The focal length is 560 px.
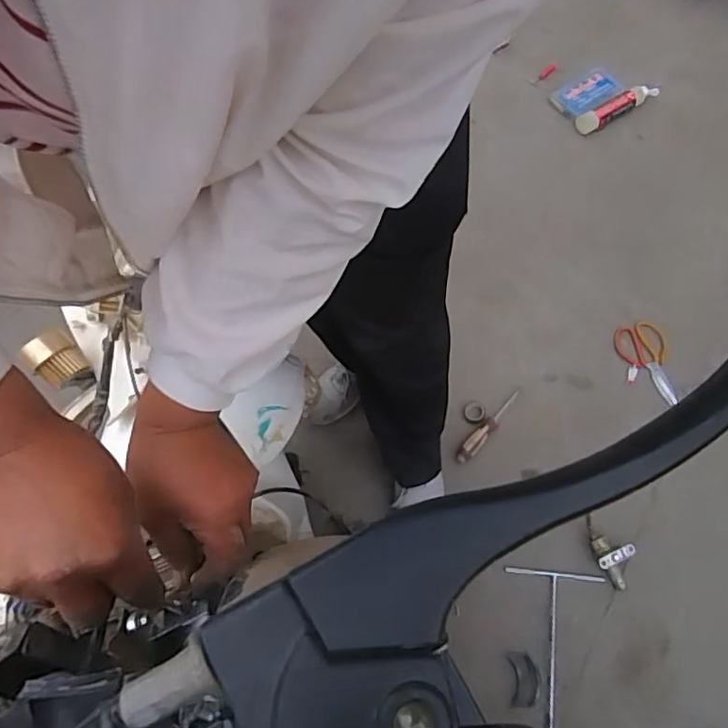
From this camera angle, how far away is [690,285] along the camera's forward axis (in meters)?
1.173

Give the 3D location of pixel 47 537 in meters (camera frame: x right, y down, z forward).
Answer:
(-0.152, 0.085, 0.293)

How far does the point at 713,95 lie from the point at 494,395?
42.81 inches

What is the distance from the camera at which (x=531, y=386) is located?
3.985ft

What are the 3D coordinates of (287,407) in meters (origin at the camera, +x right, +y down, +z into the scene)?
(-0.082, 0.050, 0.638)

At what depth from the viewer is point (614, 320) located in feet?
4.064

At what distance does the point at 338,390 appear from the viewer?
1.190m

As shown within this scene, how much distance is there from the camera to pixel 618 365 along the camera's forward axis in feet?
3.909

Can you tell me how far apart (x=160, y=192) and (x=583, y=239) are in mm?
1296

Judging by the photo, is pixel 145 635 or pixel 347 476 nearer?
pixel 145 635

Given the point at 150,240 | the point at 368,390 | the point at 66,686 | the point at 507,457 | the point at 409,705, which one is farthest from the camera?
the point at 507,457

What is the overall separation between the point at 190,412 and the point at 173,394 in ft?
0.078

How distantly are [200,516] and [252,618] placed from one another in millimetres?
281

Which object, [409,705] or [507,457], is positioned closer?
[409,705]

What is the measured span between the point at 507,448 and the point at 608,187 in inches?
30.09

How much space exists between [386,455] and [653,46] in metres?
1.482

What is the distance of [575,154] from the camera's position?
146.6 centimetres

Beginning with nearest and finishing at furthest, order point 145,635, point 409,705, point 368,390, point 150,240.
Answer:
point 409,705
point 150,240
point 145,635
point 368,390

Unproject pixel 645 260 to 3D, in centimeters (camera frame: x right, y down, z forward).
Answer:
(67.9, -24.7, 126.5)

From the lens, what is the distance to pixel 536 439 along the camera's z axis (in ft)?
3.794

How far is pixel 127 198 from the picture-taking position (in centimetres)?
26.6

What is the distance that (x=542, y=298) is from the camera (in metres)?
1.317

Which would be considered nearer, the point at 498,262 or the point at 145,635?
the point at 145,635
